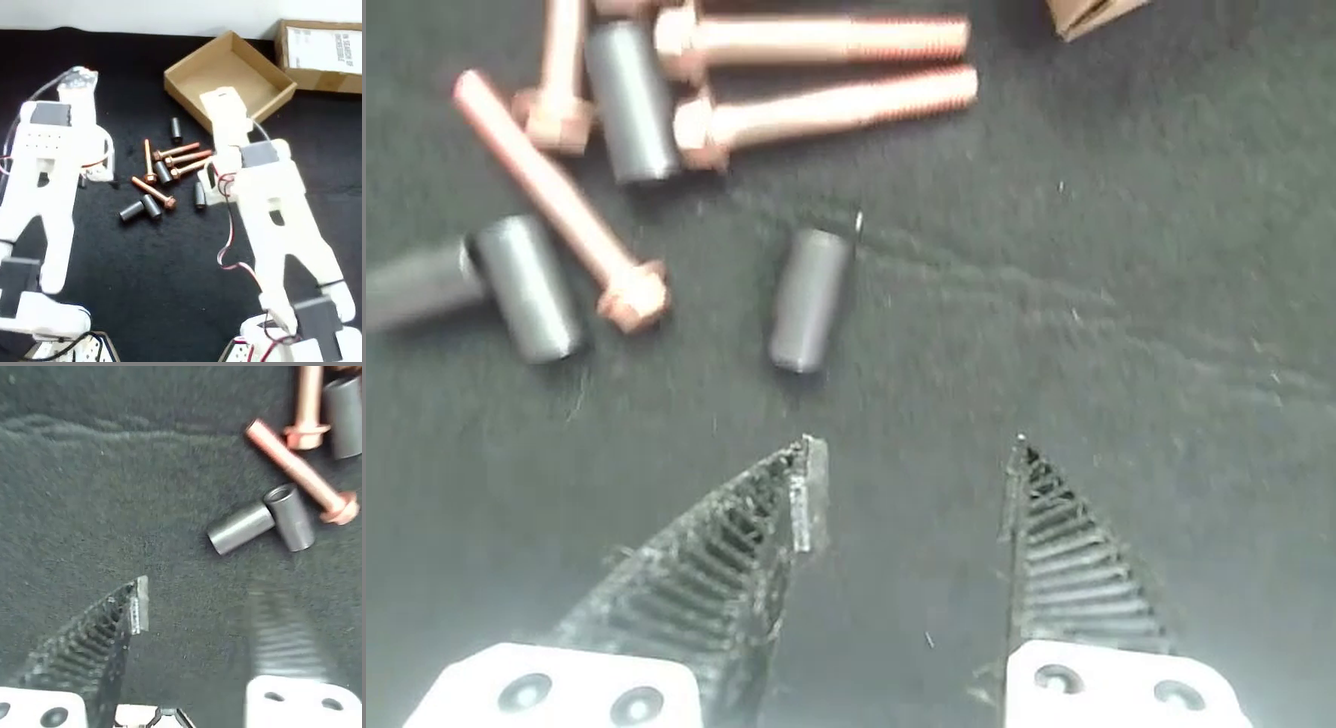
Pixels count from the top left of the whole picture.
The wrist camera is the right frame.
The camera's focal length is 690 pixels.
**Question:** How long is it, the lone sleeve @ (809,298)? Roughly is fine. Answer in a sentence.
**Answer:** The true length of the lone sleeve @ (809,298), not its pixel size, is 0.04 m.

**Question:** How far away from the viewer does the lone sleeve @ (809,298) sit? Roughly is fine. Answer in a sentence.
**Answer:** Relative to the camera, the lone sleeve @ (809,298) sits at a depth of 0.19 m.

**Question:** What width must the gripper clear to close on the lone sleeve @ (809,298)? Roughly is fine. Answer in a sentence.
**Answer:** The real width of the lone sleeve @ (809,298) is roughly 0.02 m.

